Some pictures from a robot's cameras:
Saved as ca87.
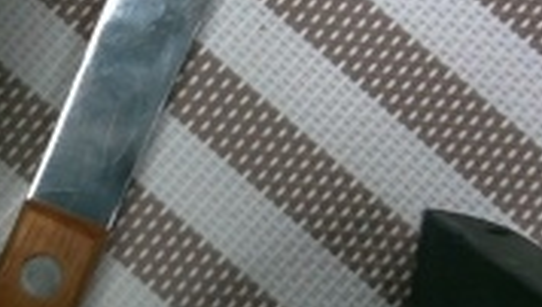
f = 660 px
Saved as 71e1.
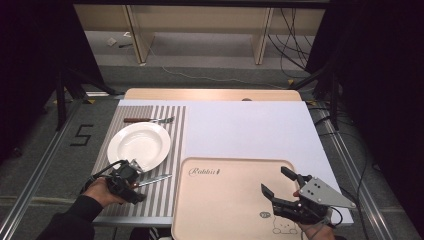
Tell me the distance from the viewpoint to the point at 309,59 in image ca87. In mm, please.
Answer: Approx. 118mm.
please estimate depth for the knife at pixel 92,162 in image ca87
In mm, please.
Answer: Approx. 110mm.
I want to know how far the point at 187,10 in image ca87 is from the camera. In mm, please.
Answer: Approx. 115mm.
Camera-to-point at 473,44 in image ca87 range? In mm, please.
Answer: Approx. 124mm.
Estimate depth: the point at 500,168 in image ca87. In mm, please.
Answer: Approx. 123mm.
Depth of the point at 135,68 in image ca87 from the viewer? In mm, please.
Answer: Approx. 113mm.
